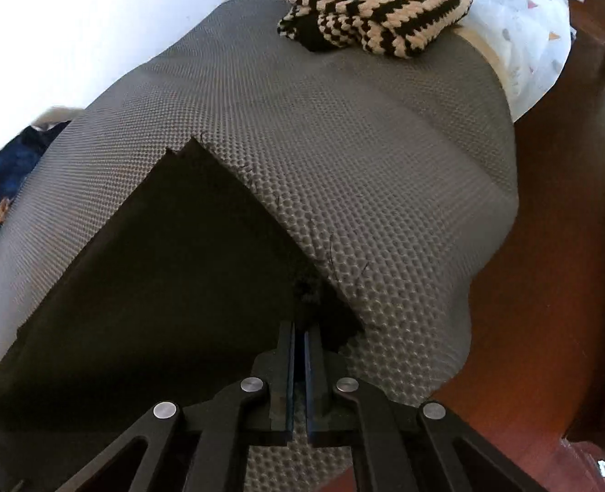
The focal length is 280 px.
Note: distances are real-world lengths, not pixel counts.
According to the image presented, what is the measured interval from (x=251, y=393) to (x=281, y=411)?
11 millimetres

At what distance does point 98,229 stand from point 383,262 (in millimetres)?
234

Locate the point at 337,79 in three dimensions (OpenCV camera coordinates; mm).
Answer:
(39, -181, 268)

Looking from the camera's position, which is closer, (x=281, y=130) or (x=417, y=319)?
(x=417, y=319)

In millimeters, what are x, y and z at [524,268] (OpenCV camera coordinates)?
(633, 58, 620)

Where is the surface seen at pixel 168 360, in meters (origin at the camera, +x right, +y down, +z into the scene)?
(-0.074, 0.062, 0.134)

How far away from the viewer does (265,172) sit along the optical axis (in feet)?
0.604

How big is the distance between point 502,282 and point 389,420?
0.776 m

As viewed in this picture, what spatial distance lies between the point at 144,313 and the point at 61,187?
271 mm

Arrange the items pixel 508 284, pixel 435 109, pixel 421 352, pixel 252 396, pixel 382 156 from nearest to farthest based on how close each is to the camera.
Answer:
pixel 252 396 < pixel 421 352 < pixel 382 156 < pixel 435 109 < pixel 508 284

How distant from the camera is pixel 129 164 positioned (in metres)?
0.228

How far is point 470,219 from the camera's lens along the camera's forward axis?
6.71 inches

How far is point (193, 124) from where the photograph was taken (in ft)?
0.750

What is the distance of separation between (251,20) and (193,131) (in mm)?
310

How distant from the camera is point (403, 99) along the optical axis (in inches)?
9.61

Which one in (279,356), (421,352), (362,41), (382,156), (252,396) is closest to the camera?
(252,396)

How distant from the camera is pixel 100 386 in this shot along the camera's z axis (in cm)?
12.9

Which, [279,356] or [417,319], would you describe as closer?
[279,356]

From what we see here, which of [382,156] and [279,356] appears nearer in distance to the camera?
[279,356]

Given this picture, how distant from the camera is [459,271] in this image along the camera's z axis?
15.1cm

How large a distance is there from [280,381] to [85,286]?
172mm

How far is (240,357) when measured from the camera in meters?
0.132

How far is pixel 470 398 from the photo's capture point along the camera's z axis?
1.806 ft
